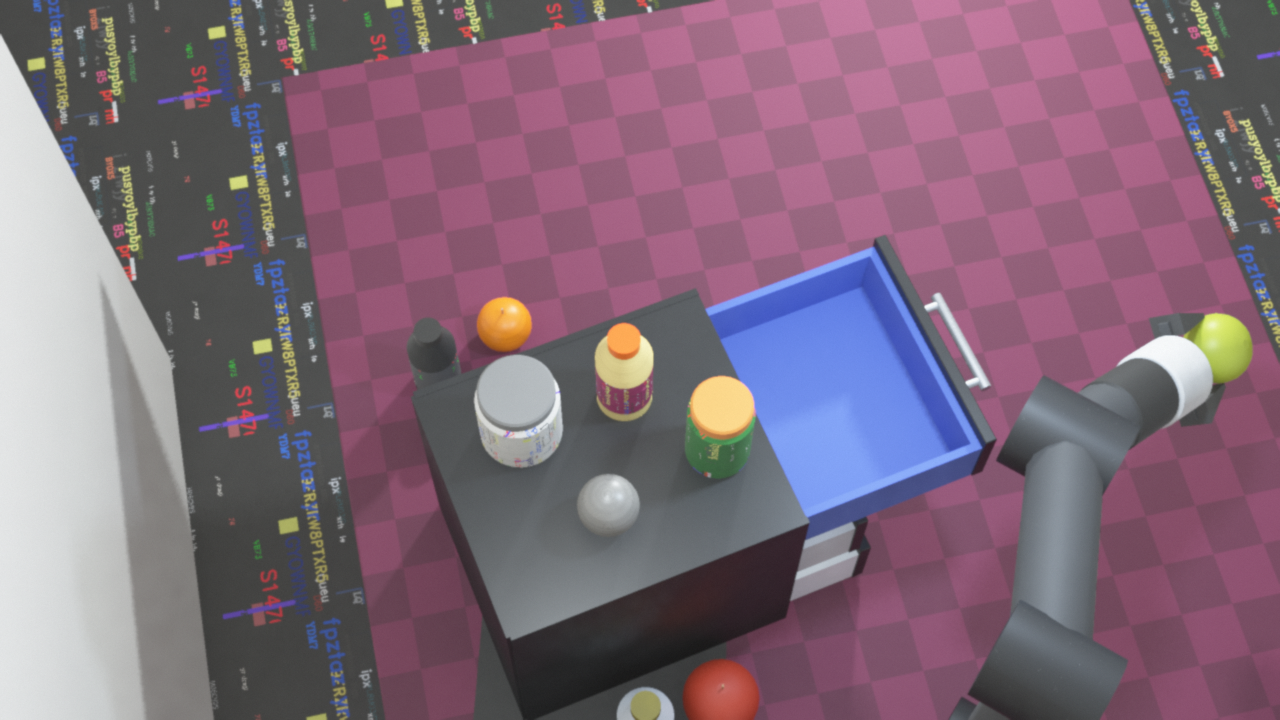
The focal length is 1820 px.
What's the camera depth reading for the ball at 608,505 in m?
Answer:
1.63
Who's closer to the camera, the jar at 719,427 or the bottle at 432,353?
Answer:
jar
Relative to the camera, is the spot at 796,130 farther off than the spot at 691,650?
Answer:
yep
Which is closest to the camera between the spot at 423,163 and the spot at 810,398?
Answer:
spot at 810,398
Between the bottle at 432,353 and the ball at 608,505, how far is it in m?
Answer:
0.40
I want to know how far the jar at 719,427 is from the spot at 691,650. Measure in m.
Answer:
0.38
